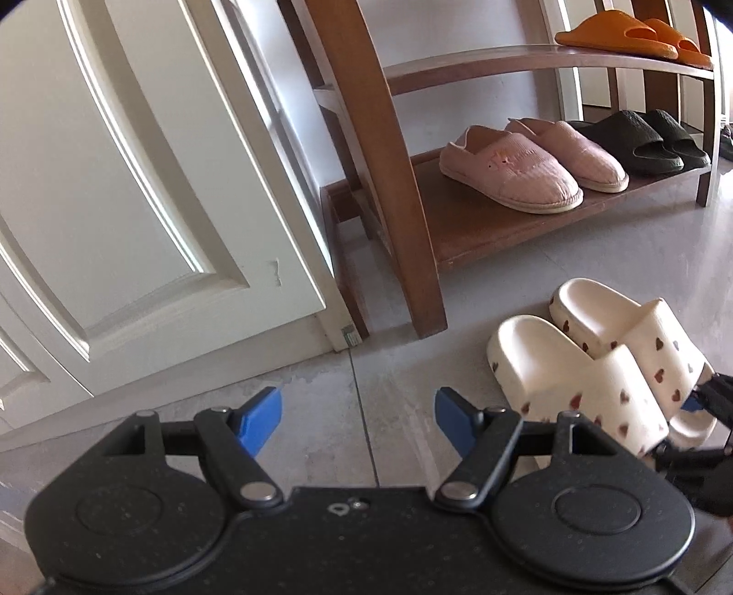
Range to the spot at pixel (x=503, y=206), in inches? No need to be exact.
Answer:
15in
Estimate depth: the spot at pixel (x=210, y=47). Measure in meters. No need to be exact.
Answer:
0.18m
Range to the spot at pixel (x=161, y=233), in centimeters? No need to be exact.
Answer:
26cm
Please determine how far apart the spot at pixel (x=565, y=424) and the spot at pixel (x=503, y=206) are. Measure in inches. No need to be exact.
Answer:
14in
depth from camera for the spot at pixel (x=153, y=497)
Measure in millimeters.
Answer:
53mm
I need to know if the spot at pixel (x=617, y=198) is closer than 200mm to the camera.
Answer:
No
